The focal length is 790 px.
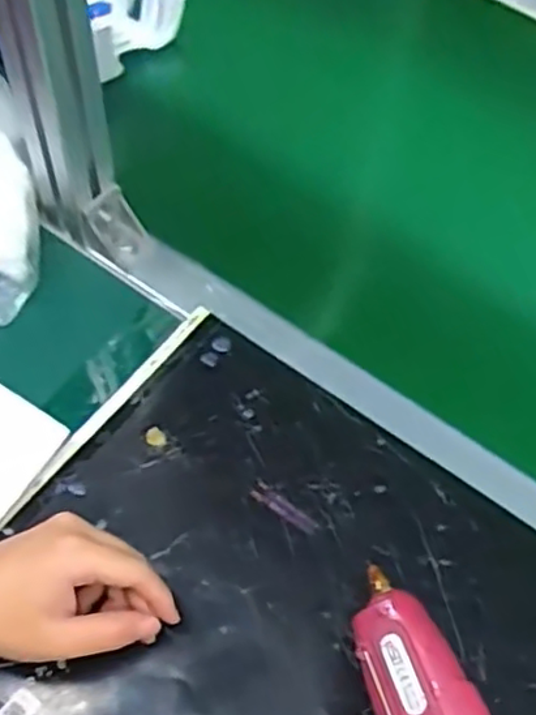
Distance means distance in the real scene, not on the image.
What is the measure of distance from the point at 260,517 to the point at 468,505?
134 millimetres

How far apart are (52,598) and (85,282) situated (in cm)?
26.4

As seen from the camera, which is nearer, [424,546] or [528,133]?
[424,546]

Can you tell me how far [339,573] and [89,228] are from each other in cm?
30.7

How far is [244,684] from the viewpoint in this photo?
17.43 inches

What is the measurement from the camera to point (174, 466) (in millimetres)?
512

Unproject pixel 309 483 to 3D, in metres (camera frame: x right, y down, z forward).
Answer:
(0.027, 0.083, 0.512)

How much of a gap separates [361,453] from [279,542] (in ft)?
0.270

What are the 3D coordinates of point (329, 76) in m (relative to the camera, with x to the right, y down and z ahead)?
(0.055, -0.254, 0.788)

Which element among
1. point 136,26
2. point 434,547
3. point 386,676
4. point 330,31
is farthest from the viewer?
point 330,31

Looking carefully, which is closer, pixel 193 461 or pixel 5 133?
pixel 193 461

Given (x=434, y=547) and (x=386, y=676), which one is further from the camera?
(x=434, y=547)

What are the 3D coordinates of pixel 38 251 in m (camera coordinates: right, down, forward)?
(-0.169, -0.075, 0.593)

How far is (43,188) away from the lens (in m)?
0.604

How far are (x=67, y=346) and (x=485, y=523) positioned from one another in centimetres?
30.7

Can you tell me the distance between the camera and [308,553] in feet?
1.605

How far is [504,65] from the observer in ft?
2.544

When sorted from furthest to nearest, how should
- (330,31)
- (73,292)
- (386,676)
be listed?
(330,31), (73,292), (386,676)

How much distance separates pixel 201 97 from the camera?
2.497ft

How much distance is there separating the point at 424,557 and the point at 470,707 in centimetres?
14.0

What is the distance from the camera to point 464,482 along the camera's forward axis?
20.36 inches

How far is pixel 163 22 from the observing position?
726mm

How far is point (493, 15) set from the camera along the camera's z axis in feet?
2.594
